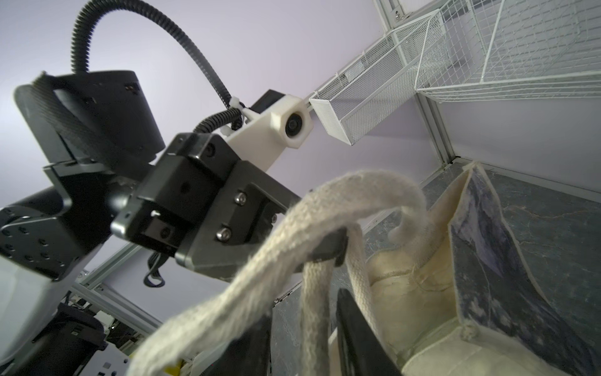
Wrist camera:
Find the distance between pixel (507, 205) and the camera. In centimeters, please.
~44.5 centimeters
Relative to the camera, is pixel (206, 365) farther off than pixel (518, 113)? Write 1 for yes and 0 for no.
1
What's the depth to pixel (177, 195)? In centimeters, please.
~11.4 centimeters
What's farther from the viewpoint: pixel (191, 236) or pixel (350, 16)?
pixel (350, 16)
Camera distance of pixel (187, 69)? In centimeters, please.
~47.2 centimeters
Straight-line distance, pixel (177, 195) to pixel (350, 16)? In centimeters, please.
~58.4 centimeters
